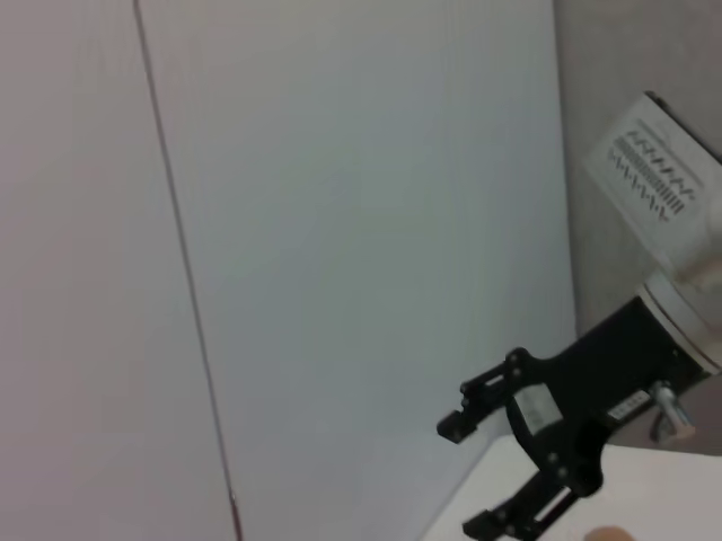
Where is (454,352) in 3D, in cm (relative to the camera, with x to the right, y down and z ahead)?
(9.6, 7.6, 65.9)

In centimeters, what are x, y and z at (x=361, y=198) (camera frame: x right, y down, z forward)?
(0.6, -5.6, 51.8)

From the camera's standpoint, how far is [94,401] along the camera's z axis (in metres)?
0.32

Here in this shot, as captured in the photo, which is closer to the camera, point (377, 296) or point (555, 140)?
point (377, 296)

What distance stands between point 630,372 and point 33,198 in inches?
10.66

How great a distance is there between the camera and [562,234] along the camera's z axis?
96.1cm

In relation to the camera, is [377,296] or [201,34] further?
[377,296]

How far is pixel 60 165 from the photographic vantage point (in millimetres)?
306

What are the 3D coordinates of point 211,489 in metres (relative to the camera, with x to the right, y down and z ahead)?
(-0.079, 0.120, 0.383)

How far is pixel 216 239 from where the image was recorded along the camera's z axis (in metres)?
0.39

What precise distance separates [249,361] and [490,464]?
1.305 ft

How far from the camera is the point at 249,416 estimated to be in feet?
1.35

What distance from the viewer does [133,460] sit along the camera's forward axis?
0.34m

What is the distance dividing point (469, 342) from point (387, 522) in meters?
0.21

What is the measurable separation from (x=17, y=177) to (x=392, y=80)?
33.6 cm

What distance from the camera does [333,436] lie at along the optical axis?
48.5 cm

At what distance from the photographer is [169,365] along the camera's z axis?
1.175 feet

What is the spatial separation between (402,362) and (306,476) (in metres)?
0.15

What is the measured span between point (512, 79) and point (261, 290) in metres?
0.49

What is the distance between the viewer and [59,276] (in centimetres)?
30.4

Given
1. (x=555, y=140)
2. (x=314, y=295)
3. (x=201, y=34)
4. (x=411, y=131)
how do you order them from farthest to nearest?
1. (x=555, y=140)
2. (x=411, y=131)
3. (x=314, y=295)
4. (x=201, y=34)

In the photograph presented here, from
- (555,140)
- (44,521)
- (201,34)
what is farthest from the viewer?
(555,140)

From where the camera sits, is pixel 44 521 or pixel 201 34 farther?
pixel 201 34
